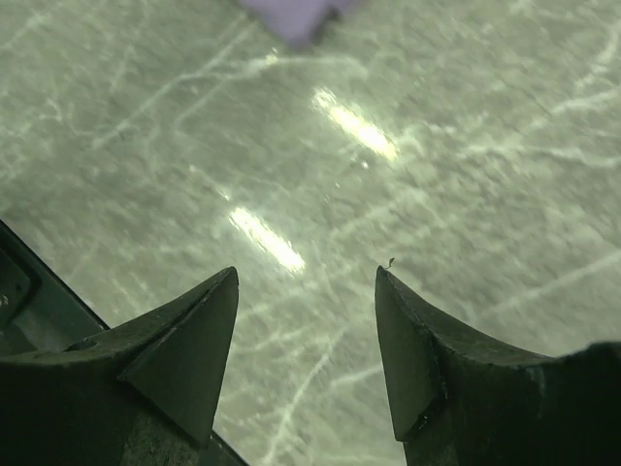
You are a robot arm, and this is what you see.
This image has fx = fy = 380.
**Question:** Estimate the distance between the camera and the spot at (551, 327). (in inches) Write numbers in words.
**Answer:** eleven inches

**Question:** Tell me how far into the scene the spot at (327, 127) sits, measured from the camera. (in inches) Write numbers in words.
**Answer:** twelve inches

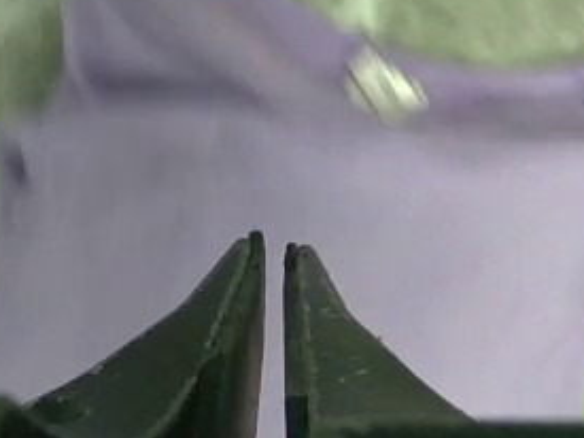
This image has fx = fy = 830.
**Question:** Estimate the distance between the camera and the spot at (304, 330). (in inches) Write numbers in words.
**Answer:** four inches

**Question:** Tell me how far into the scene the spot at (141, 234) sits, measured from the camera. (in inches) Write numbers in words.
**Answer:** nine inches

